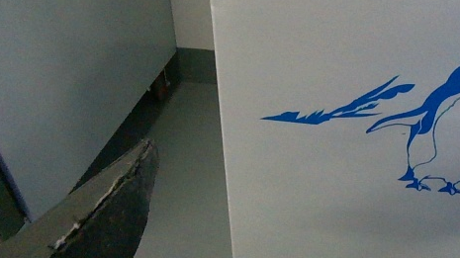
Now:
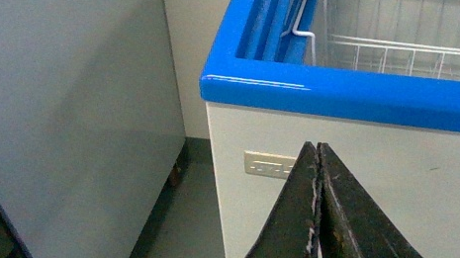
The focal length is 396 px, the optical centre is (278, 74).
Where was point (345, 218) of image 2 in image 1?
on the gripper
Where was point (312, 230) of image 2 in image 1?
on the gripper
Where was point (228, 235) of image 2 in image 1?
[234, 205]
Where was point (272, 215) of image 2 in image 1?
on the gripper
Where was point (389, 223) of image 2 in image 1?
on the gripper
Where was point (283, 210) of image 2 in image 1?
on the gripper
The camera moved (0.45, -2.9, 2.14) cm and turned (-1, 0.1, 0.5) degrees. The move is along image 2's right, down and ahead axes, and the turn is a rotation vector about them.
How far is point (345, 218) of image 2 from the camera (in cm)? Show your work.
In image 1: it moves with the camera, so can't triangulate
Depth by eye ≈ 7.2 cm
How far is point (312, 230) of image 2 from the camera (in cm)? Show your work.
In image 1: it moves with the camera, so can't triangulate
Depth by eye ≈ 6.9 cm
